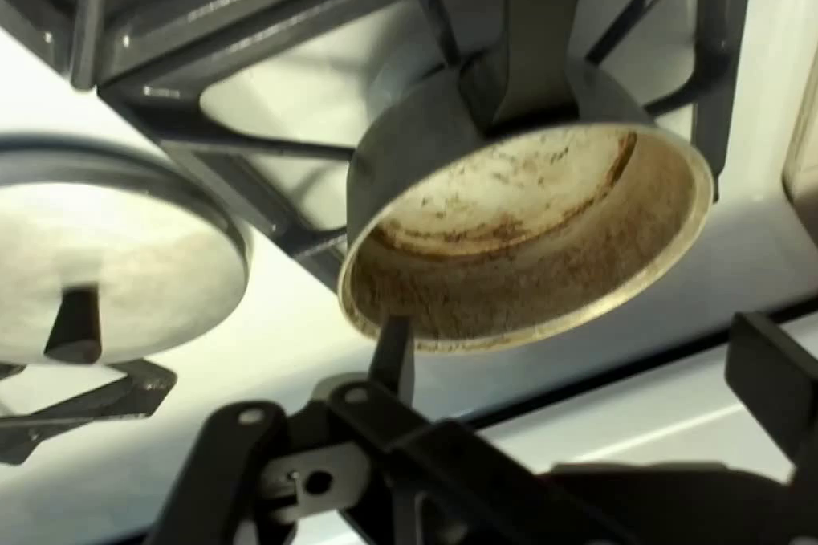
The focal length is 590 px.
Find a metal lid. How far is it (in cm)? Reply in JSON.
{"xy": [84, 230], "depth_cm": 25.6}
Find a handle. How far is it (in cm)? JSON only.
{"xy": [515, 88], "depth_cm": 17.3}
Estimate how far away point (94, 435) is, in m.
0.468
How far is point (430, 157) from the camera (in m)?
0.195
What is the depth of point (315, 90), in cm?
27.5
